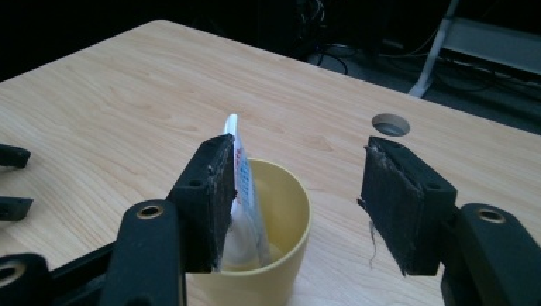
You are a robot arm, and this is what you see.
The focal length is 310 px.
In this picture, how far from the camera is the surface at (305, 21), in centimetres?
165.3 centimetres
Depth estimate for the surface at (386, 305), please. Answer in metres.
0.242 metres
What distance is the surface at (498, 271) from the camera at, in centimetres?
5.2 centimetres
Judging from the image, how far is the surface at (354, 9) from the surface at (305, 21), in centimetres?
26.7 centimetres
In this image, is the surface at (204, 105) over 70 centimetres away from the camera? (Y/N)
N
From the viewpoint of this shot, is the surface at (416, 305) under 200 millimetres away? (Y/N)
N
